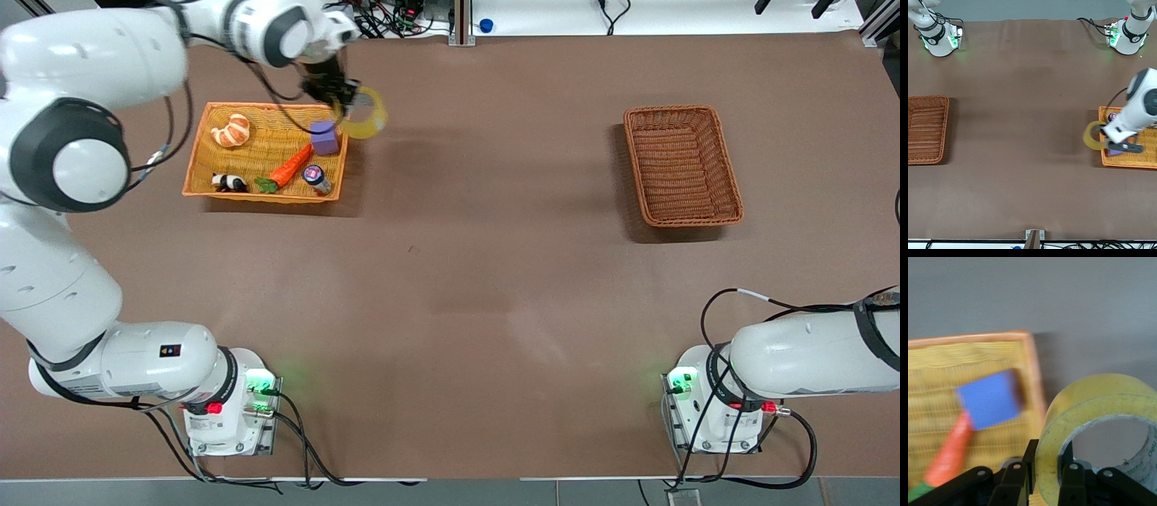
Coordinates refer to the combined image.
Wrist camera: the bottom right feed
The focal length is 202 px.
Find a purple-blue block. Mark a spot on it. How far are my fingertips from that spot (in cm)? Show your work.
Where the fingertips would meet: pixel (1050, 459), depth ≈ 16.4 cm
Purple-blue block: pixel (990, 399), depth ≈ 25.0 cm
Forward = object depth - fingertip depth = 25.0 - 16.4 = 8.6 cm
Right of the fingertips ≈ -8.0 cm
Down from the fingertips ≈ -4.2 cm
Straight-line distance = √(forward² + right² + down²) = √(8.6² + (-8.0)² + (-4.2)²) = 12.5 cm
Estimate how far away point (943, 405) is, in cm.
31.6
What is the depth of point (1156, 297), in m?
0.297
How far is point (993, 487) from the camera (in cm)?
10.8
